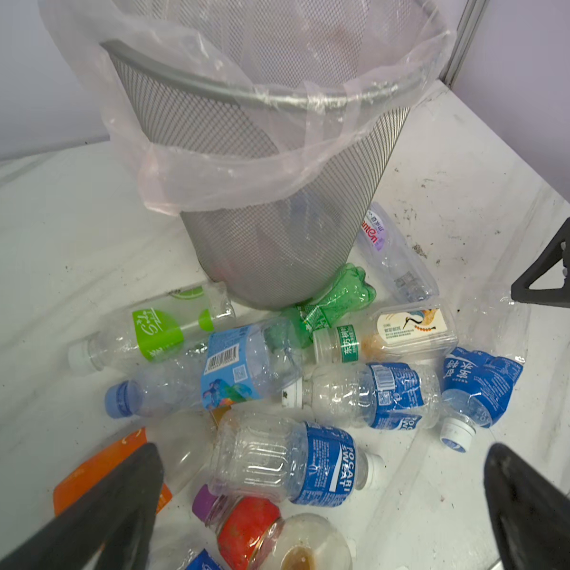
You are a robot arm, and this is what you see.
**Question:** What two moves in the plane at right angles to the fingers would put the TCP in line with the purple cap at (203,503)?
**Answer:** 10.8 centimeters to the left, 20.8 centimeters down

